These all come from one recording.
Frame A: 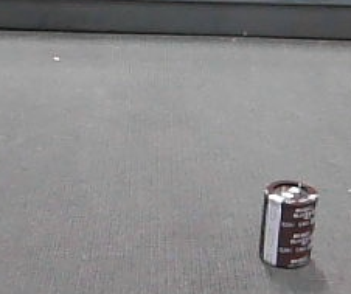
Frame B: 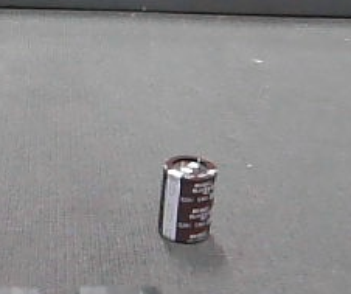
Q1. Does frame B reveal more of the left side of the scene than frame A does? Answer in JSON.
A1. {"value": "no"}

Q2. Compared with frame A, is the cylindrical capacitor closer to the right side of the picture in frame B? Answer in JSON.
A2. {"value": "no"}

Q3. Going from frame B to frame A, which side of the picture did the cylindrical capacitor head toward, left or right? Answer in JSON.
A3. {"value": "right"}

